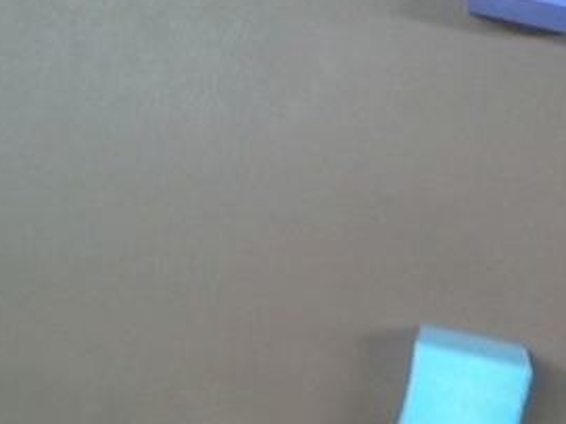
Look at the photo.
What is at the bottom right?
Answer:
A light blue block
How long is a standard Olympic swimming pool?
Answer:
50 metres
Tell me if the point at [197, 78] is farther away than the blue block at [462, 406]. (Y/N)
Answer:
Y
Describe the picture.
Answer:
A plain brownish-grey surface is seen from above, with a light blue block at the bottom right and the edge of a purple-blue block at the top right.
How far away from the viewer does the point at [425, 149] sit?
Answer:
18.0 inches
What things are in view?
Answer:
A light blue block and part of a purple-blue block on a plain brownish-grey surface.
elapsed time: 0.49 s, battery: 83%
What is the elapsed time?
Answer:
0.49 s
please estimate depth for the point at [174, 17]
Answer:
19.2 inches
